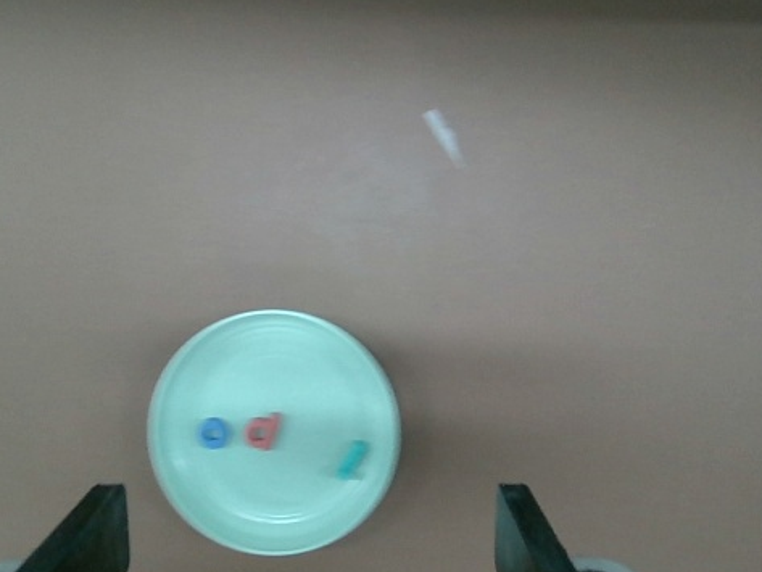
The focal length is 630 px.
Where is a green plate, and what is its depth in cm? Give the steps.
Position in the image: (292, 480)
Edge pixels: (149, 433), (398, 433)
Size in pixels = 398 - 149 = 249 px
Physical size ≈ 20.2 cm
Distance from the camera = focal length × physical size / size in pixels = 630 × 20.2 / 249 = 51.1 cm
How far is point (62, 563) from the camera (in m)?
0.12
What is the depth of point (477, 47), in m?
0.52
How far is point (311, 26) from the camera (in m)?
0.52
